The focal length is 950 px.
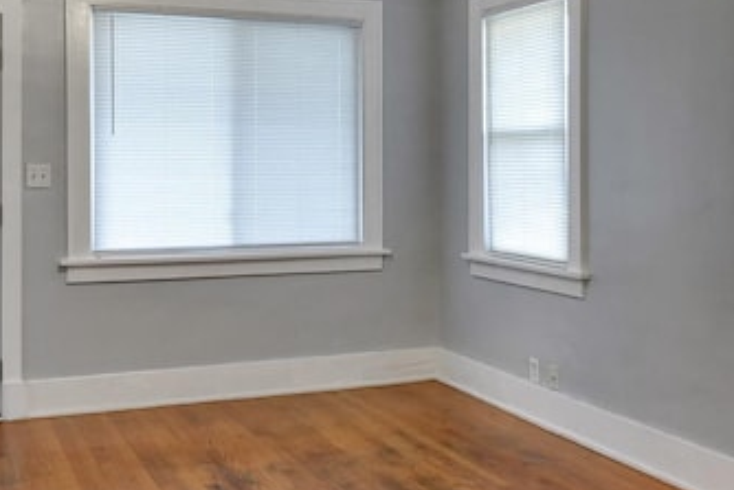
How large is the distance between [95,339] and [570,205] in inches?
98.0

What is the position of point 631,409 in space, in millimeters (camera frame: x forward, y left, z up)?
(4095, -1129, -699)

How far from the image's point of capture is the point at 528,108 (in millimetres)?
4733

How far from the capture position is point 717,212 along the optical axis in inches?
142

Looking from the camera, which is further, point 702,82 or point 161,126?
point 161,126

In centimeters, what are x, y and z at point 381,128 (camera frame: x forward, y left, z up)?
(545, -8, 67)

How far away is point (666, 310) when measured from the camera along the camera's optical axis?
3.88 m

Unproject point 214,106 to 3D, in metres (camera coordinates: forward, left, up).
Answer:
(5.09, 0.82, 0.75)

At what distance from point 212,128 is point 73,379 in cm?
148

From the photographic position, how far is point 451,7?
17.6 feet

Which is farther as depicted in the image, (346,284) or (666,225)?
(346,284)

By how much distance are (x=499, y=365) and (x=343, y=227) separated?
1188mm

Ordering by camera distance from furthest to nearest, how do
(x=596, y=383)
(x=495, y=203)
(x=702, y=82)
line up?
1. (x=495, y=203)
2. (x=596, y=383)
3. (x=702, y=82)

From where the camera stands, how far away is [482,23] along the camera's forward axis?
504 cm

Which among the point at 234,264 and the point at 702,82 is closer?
the point at 702,82

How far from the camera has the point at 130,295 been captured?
497 centimetres

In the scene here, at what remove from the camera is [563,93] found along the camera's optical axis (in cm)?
445

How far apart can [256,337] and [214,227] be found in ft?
2.13

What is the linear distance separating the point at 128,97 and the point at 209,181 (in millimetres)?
614

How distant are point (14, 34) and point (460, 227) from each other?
258 centimetres

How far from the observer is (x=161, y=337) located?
5.06 metres

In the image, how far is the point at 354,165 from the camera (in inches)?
215

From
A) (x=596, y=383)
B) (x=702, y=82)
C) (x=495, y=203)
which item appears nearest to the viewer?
(x=702, y=82)
